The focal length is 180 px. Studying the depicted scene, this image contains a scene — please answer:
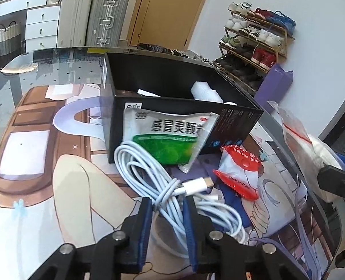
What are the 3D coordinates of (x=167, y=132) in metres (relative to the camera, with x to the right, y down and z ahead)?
(-0.005, -0.007, 0.147)

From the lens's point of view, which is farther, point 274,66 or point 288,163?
point 274,66

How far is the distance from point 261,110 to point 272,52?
1.428 m

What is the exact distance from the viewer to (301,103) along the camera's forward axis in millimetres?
1207

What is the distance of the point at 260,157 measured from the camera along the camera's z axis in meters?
0.254

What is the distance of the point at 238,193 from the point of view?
183 mm

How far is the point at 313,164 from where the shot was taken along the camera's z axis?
8.7 cm

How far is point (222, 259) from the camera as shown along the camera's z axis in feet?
0.187

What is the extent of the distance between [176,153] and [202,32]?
8.454 ft

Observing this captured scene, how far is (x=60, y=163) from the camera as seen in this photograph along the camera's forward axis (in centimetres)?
14.2

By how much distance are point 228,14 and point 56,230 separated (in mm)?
2450

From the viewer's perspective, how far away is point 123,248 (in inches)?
2.61

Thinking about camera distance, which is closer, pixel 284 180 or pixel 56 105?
pixel 56 105

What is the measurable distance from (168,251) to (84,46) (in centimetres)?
191.6

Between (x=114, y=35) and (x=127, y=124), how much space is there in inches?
70.48

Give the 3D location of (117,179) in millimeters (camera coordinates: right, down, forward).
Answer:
(-50, 35, 152)

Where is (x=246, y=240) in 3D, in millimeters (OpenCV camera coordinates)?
(74, 96, 140)

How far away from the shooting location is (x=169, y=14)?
1.973 metres

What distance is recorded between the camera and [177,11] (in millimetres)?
1963

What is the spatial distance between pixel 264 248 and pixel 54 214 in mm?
142

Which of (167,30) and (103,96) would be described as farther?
(167,30)

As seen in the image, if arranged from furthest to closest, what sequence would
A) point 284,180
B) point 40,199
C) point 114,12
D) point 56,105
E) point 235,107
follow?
point 114,12 → point 284,180 → point 56,105 → point 235,107 → point 40,199

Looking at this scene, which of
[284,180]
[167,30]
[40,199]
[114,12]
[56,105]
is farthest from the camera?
[167,30]
